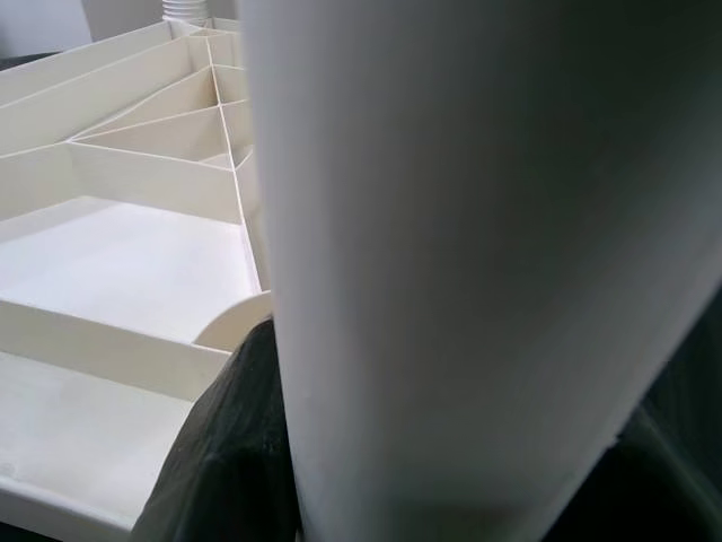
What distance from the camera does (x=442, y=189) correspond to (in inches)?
1.83

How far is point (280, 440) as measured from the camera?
5.8cm

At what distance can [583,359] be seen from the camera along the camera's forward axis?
0.056m

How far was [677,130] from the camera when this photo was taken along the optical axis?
0.043m

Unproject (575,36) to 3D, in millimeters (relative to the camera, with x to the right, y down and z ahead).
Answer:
(19, -20, 40)

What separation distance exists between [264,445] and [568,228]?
4.4 cm

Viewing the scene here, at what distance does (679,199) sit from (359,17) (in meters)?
0.038

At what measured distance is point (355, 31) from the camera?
0.147ft

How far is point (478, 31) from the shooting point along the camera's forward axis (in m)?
0.041

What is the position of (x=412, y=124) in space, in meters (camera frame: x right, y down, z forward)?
(0.005, -0.014, 0.045)

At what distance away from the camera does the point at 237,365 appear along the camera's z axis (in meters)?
0.066

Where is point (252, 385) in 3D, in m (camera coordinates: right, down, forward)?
(-0.015, 0.017, 0.063)

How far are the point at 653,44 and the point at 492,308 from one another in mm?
29

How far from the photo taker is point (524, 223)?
4.7 centimetres

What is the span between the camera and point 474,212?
0.047 m
